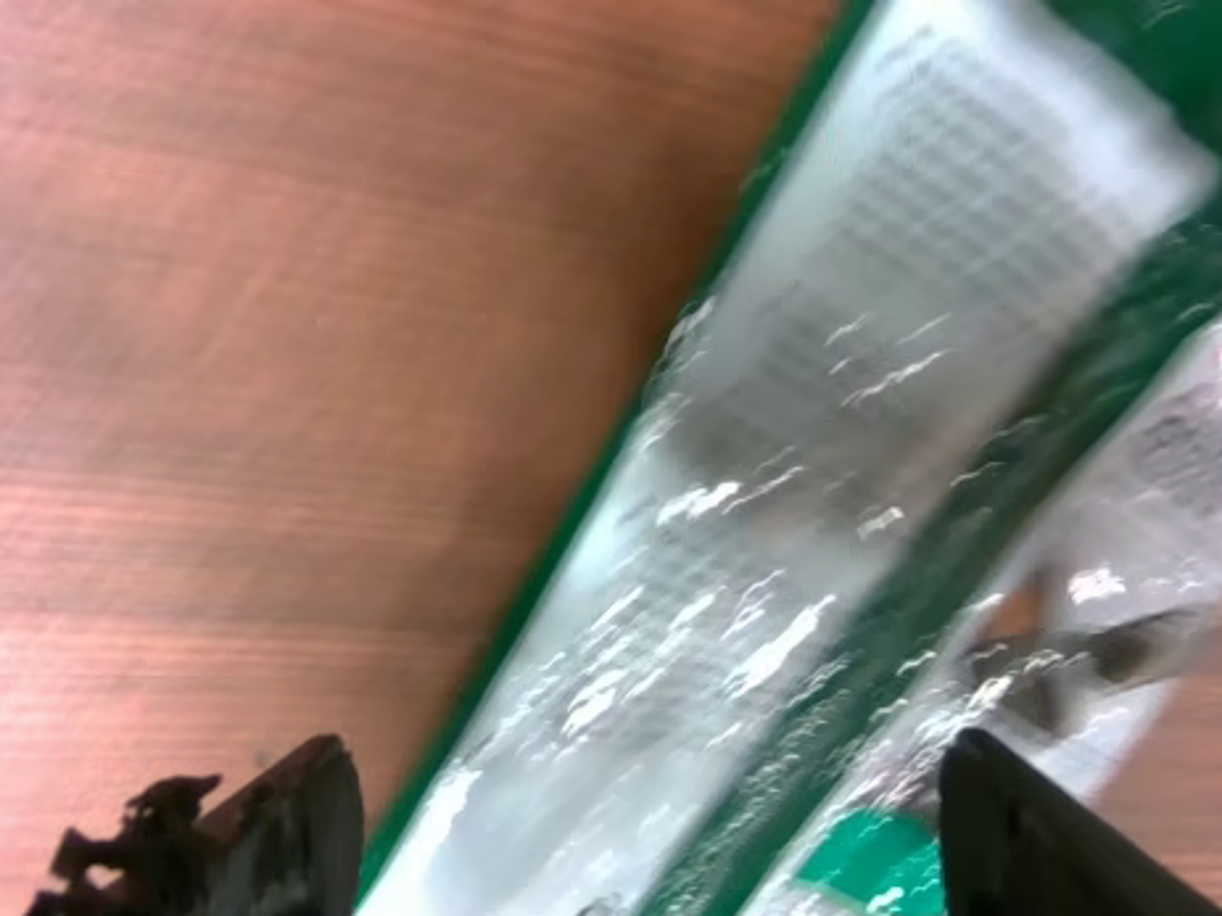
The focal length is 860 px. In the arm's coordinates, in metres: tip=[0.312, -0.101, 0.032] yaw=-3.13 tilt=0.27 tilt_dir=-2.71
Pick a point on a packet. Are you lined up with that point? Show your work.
Packet: pixel (919, 452)
Where the gripper would land: (586, 602)
Gap right in the image ≈ 0.055 m
Gap up in the image ≈ 0.020 m
Image right, in the arm's axes = (cos(yaw), sin(yaw)) = (cos(-3.13), sin(-3.13)) = (-1.000, -0.012)
Image up, in the arm's axes = (-sin(yaw), cos(yaw)) = (0.012, -1.000)
Move = gap right · image right + gap up · image up = 0.055 · (-1.000, -0.012) + 0.020 · (0.012, -1.000) = (-0.055, -0.021) m
Goal = tip + move = (0.312, -0.101) + (-0.055, -0.021) = (0.257, -0.122) m
Length of the move = √((-0.055)² + (-0.021)²) = 0.059 m
Lined up (within 0.02 m)? 0.059 ≥ 0.02, so no
